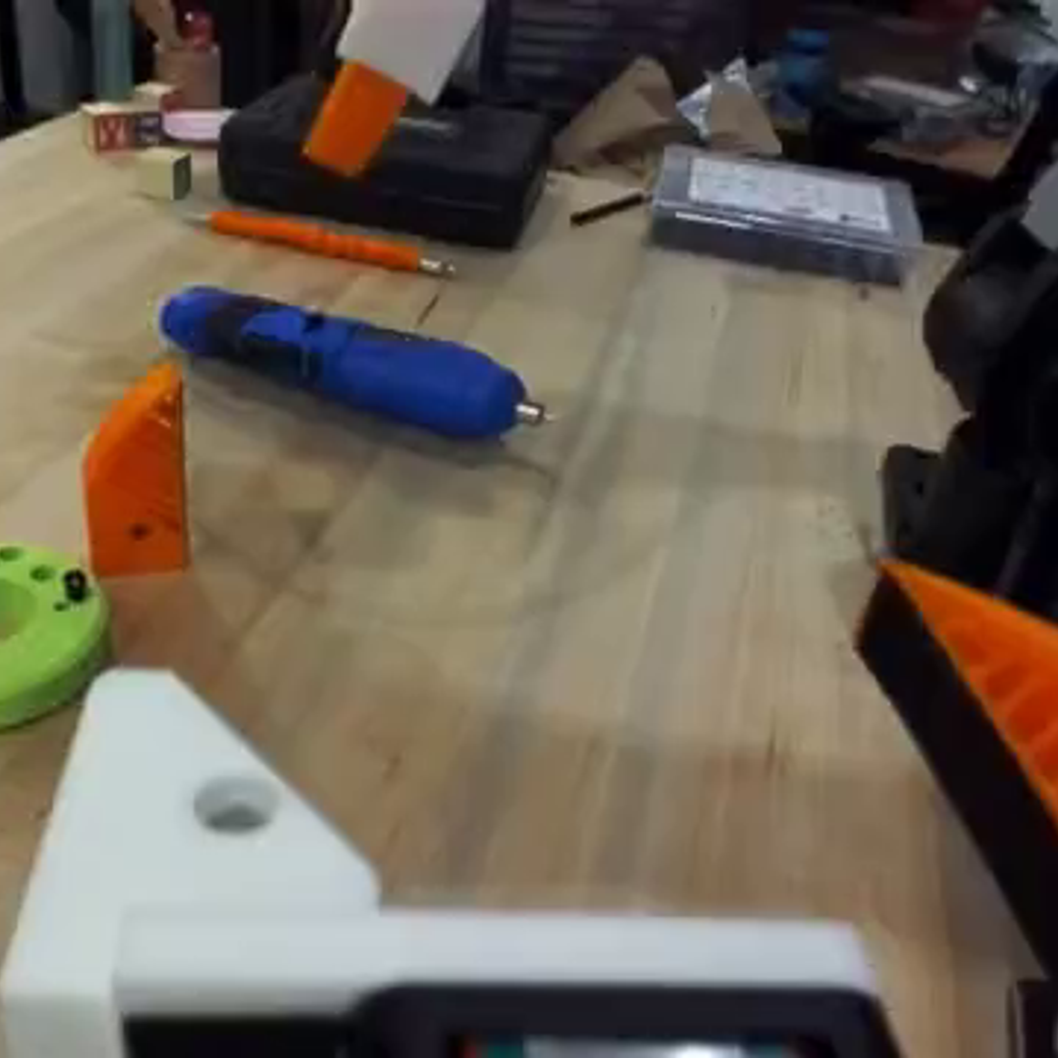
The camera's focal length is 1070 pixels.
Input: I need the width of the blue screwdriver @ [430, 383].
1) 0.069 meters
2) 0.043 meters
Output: 2) 0.043 meters
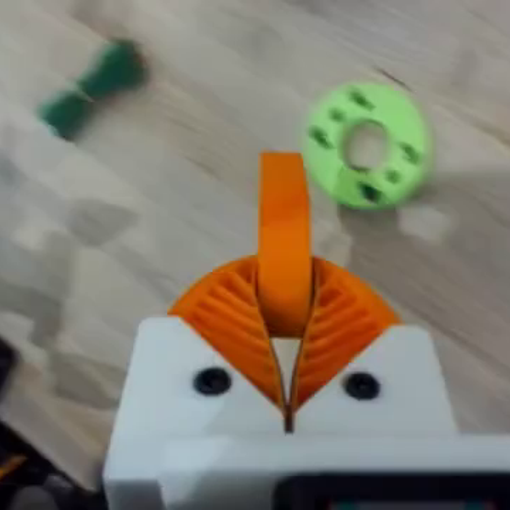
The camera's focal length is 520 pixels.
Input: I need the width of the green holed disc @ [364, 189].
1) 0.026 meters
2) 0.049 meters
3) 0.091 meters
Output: 3) 0.091 meters
